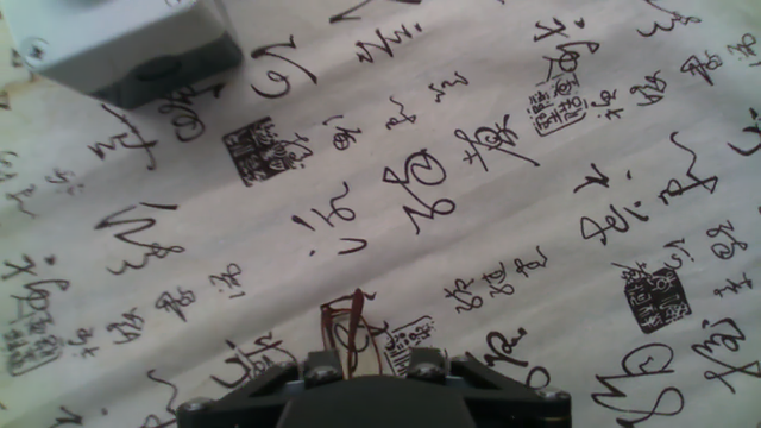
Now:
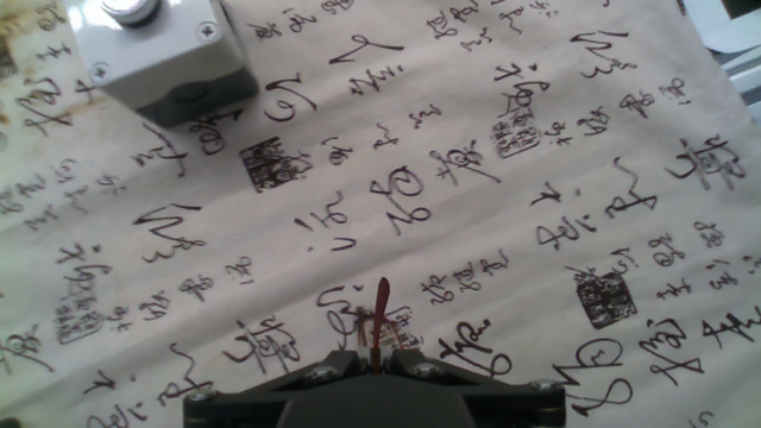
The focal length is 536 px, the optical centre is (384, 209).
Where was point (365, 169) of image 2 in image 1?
[377, 154]
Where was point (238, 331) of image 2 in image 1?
[228, 352]
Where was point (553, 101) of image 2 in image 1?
[602, 65]
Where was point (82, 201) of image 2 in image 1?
[29, 203]
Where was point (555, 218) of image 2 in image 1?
[602, 206]
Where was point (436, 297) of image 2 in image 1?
[463, 304]
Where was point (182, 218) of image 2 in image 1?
[154, 219]
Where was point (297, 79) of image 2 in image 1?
[291, 43]
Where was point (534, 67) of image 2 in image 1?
[581, 23]
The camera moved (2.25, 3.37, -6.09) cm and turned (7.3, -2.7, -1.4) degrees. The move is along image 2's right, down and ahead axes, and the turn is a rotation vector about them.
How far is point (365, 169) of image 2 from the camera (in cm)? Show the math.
Match in image 1: (377, 154)
Lens distortion: small
Without the rotation = (377, 154) rotated by (-7.3, 2.7, 1.4) degrees = (403, 223)
Disparity in y = 223 - 169 = 54 px
Pixels from centre = 223 - 209 = 14 px
Depth = (focal length · move down - pixels from centre · move ahead) / disparity = (536 · 3.37 - 14 · (-6.09)) / 54 = (1806.32 - (-85.26)) / 54 = 1891.58 / 54 = 35.0 cm
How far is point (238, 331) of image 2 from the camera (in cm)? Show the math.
Match in image 1: (228, 352)
Lens distortion: small
Without the rotation = (228, 352) rotated by (-7.3, 2.7, 1.4) degrees = (245, 422)
Disparity in y = 422 - 331 = 91 px
Pixels from centre = 422 - 209 = 213 px
Depth = (focal length · move down - pixels from centre · move ahead) / disparity = (536 · 3.37 - 213 · (-6.09)) / 91 = (1806.32 - (-1297.17)) / 91 = 3103.49 / 91 = 34.1 cm
